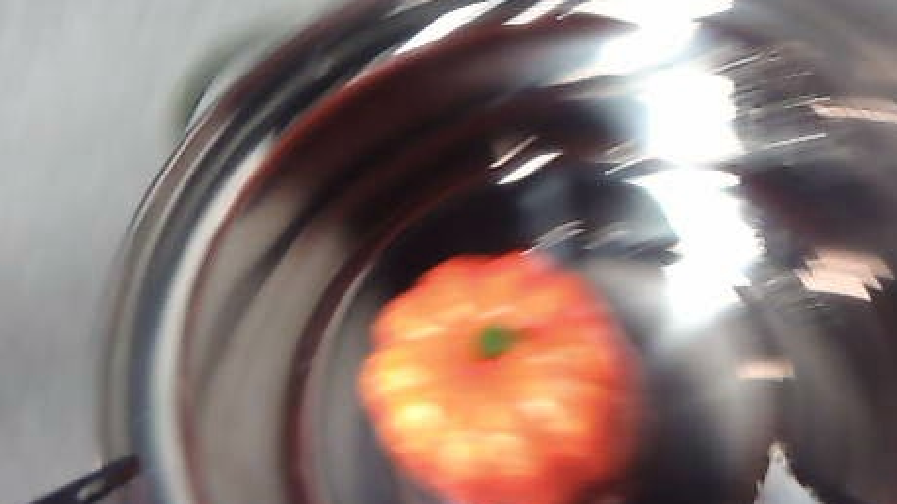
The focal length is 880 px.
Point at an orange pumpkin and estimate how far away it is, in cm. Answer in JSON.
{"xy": [497, 381], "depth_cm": 24.1}
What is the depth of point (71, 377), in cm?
42.4
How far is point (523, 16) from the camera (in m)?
0.268
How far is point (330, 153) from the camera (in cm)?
29.2
